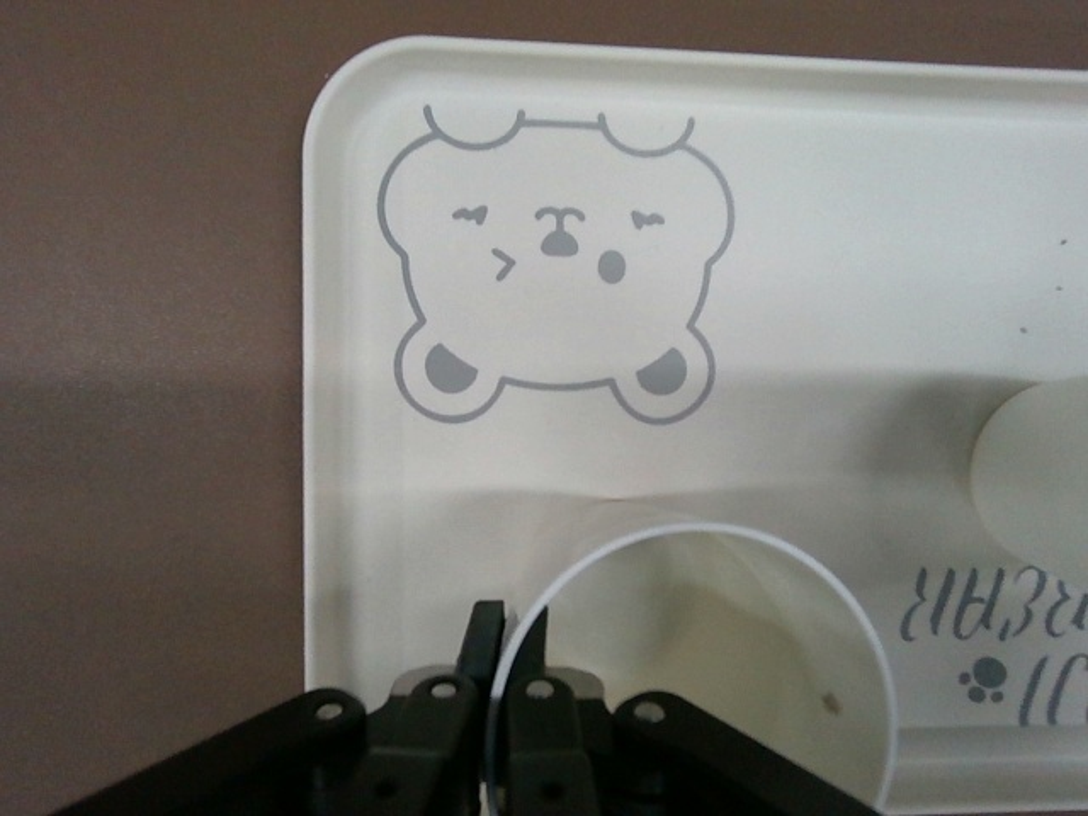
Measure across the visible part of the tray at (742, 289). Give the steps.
Physical span ~ 20.3 cm
Edges: (305, 424), (981, 424)
Span in the image = 981 - 305 = 676 px
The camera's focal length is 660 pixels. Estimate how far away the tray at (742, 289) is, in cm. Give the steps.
Depth = focal length * physical span / span in the image = 660 * 20.3 / 676 = 19.8 cm
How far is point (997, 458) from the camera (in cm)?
19.3
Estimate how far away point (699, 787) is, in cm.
9.5
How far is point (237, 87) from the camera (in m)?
0.19
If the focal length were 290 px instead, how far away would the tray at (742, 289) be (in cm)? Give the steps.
Depth = focal length * physical span / span in the image = 290 * 20.3 / 676 = 8.7 cm
